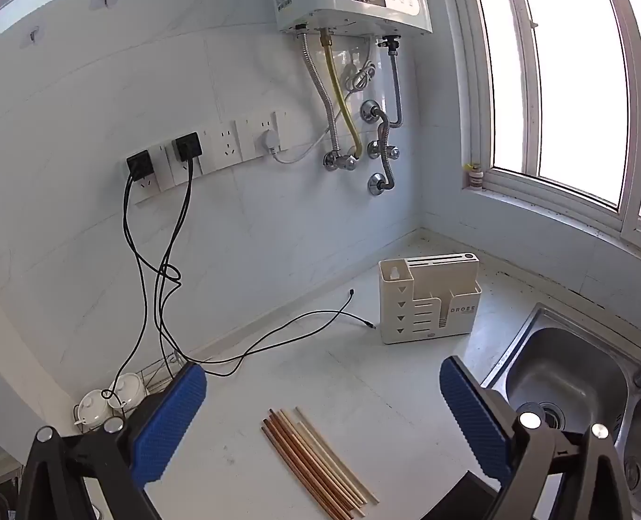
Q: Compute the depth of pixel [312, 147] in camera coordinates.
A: 24.5 inches.
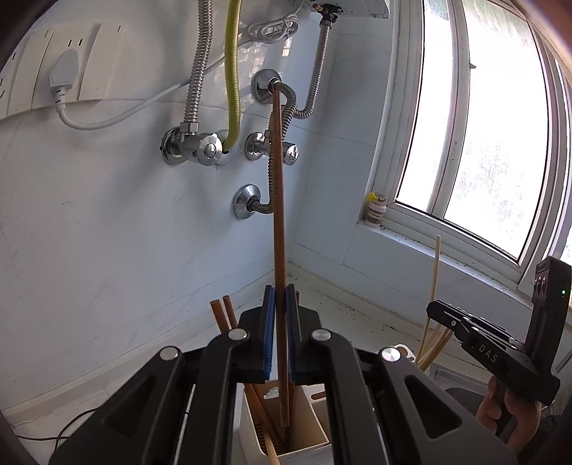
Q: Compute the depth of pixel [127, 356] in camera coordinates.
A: 10.2 inches.
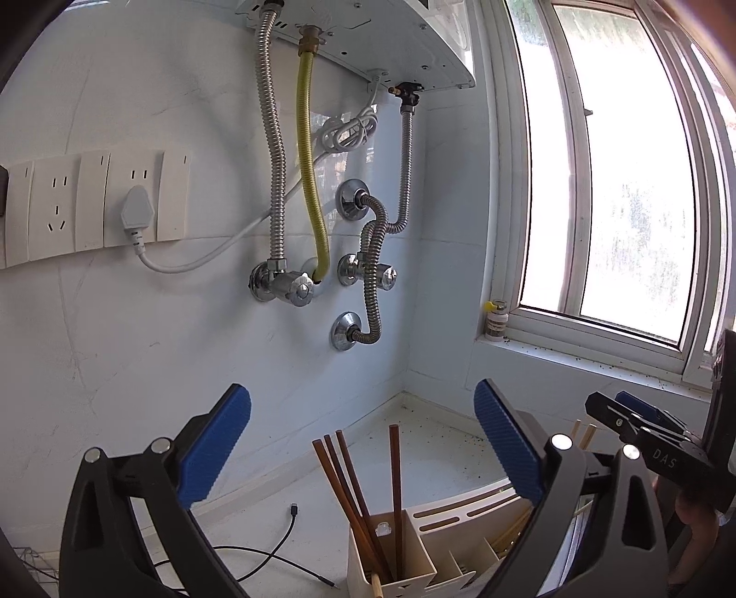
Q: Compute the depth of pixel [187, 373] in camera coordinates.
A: 10.5 inches.
